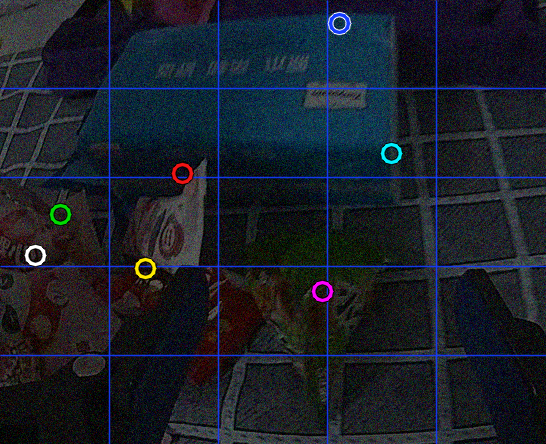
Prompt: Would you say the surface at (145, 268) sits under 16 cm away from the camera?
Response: No.

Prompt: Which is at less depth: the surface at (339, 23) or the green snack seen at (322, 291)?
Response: That's the green snack seen at (322, 291).

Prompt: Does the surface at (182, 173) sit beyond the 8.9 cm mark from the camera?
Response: Yes.

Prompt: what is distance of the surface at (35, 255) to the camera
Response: Roughly 21.1 cm.

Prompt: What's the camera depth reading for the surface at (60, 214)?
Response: Approximately 21.8 cm.

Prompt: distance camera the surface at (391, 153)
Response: 17.7 cm or so.

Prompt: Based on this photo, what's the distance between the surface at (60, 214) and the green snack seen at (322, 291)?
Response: Roughly 14.4 cm.

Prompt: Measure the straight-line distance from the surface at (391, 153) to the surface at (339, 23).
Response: About 7.8 cm apart.

